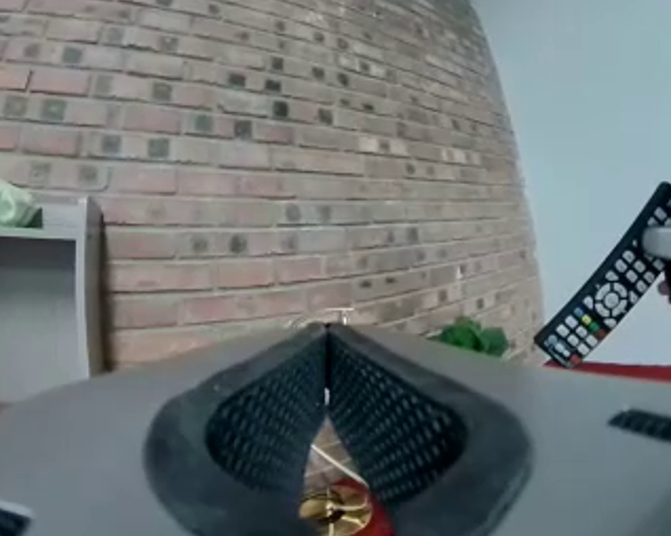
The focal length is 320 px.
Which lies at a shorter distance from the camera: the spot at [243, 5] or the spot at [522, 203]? the spot at [243, 5]
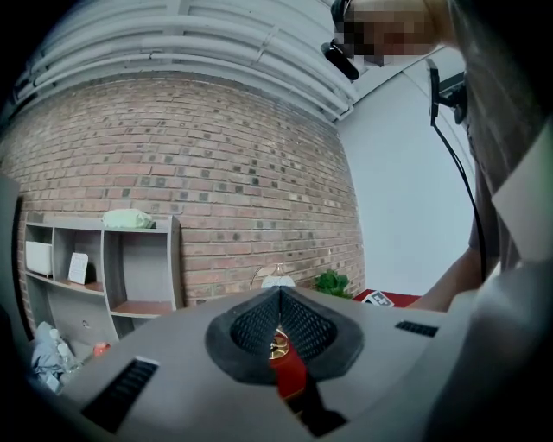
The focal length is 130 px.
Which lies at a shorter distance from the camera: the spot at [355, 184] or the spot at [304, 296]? the spot at [304, 296]
